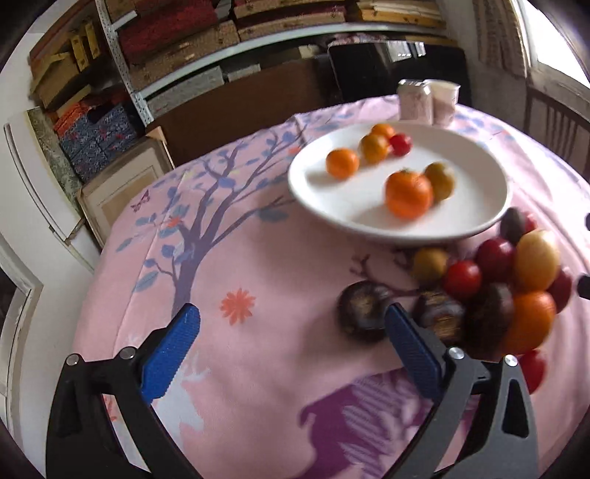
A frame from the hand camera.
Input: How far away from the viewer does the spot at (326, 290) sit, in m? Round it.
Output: 0.17 metres
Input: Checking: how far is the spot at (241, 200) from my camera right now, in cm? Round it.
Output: 29 centimetres
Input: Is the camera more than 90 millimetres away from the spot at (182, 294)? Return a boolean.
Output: true
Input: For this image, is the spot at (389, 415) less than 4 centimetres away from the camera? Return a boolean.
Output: false
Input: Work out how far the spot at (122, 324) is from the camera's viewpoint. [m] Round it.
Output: 0.19 metres
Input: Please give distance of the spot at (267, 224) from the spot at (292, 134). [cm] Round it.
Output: 26 centimetres
